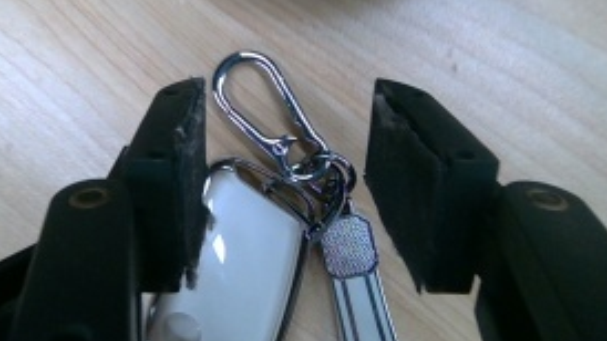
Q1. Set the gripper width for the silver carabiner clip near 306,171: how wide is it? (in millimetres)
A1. 19 mm wide.

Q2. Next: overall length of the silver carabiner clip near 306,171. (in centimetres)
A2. It measures roughly 4.6 cm.

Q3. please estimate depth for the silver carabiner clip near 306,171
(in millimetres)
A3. I'd say 147 mm.

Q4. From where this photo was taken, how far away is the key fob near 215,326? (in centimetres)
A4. Estimated at 13.7 cm.

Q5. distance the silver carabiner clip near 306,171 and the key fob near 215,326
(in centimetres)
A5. Estimated: 5.2 cm.

